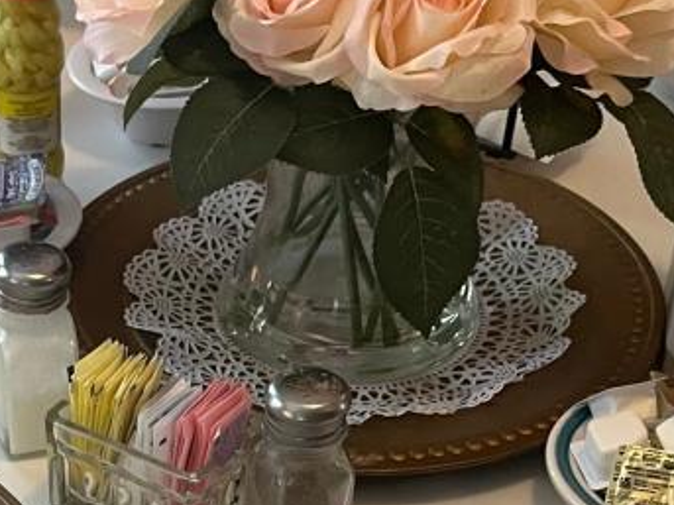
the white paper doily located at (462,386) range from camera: 112.6 cm
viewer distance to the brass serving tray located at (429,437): 109.7 cm
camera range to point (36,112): 122.9 cm
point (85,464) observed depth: 106.1 cm
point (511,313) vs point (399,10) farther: point (511,313)
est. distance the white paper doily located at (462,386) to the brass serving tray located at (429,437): 4.3 cm
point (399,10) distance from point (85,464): 24.3 cm
